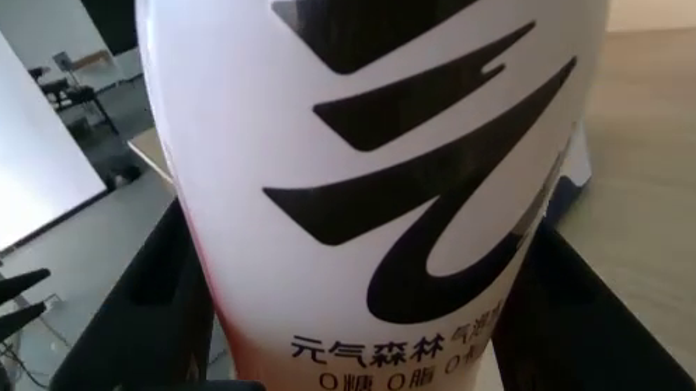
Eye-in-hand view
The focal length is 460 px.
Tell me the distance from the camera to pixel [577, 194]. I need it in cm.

33

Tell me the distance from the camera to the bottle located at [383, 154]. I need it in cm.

6

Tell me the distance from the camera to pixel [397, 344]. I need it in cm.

8

